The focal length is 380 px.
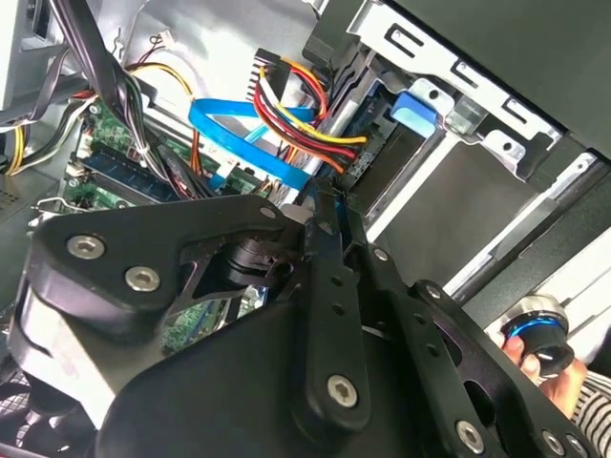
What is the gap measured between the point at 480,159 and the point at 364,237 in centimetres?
12.9

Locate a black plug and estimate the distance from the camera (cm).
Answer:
(354, 163), 14.8 cm

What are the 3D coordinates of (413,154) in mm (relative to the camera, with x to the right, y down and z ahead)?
(44, -30, 153)

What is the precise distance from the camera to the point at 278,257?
4.36 inches

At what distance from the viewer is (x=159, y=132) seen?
0.304 metres

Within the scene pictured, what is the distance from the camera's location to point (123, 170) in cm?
29.5

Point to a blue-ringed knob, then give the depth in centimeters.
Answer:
[537,329], 36.2 centimeters

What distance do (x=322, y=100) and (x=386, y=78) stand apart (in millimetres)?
61

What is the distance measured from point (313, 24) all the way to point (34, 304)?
10.18 inches

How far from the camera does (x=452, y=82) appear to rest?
0.122 meters

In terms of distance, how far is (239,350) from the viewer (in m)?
0.069

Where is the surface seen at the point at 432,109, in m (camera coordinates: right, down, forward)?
(0.047, -0.043, 0.138)

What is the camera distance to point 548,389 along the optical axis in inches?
15.39

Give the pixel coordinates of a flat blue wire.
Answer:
(233,146)

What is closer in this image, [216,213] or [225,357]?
[225,357]

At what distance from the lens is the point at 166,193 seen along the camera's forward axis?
0.302 metres

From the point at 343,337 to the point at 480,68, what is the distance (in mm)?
96

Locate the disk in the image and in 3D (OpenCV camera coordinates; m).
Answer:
(401, 157), at (0.040, -0.028, 0.154)

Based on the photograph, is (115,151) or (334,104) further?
(115,151)

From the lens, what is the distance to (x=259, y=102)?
15.7cm

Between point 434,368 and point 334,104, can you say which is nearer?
point 434,368
